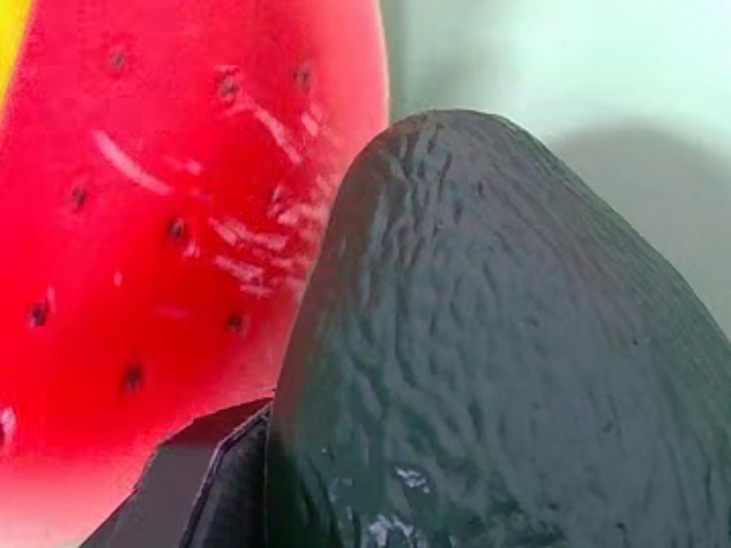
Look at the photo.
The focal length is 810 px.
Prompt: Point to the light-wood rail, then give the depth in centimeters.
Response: This photo doesn't show any light-wood rail.

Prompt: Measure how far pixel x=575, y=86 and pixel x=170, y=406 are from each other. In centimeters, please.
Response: about 8.3 cm

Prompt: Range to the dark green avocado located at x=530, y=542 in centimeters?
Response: about 6.1 cm

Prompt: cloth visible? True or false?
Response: false

